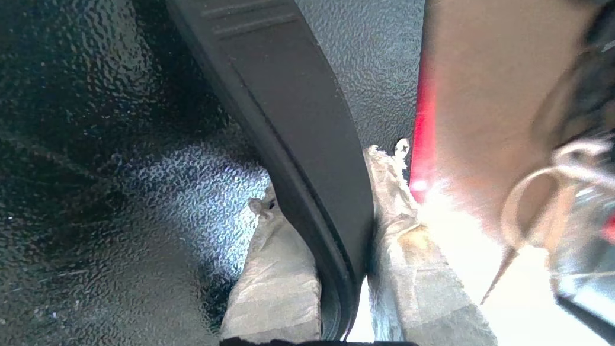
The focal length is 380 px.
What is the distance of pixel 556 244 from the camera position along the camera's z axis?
29.73 inches

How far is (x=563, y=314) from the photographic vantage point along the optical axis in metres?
0.886

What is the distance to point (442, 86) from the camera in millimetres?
437

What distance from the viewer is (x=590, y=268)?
0.850 meters

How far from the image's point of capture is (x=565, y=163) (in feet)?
2.142

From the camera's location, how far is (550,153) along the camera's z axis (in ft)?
2.107

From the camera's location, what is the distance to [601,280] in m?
0.875

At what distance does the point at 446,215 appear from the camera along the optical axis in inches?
21.63

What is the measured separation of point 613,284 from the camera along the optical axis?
856 mm
